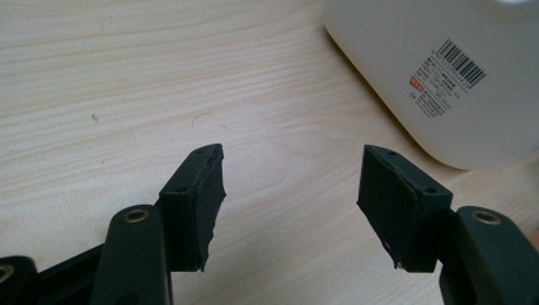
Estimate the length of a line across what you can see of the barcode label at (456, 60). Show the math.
Real size ≈ 2.4 cm
Edges: (442, 46), (478, 82)
Apparent size = √((478 - 442)² + (82 - 46)²) = 51 px
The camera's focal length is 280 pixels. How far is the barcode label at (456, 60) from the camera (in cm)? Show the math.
Depth = focal length · real size / apparent size = 280 · 2.4 / 51 = 13.2 cm
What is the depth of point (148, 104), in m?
0.161
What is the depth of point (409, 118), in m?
0.164
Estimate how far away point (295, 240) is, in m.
0.134
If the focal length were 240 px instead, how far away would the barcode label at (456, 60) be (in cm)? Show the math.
Depth = focal length · real size / apparent size = 240 · 2.4 / 51 = 11.3 cm
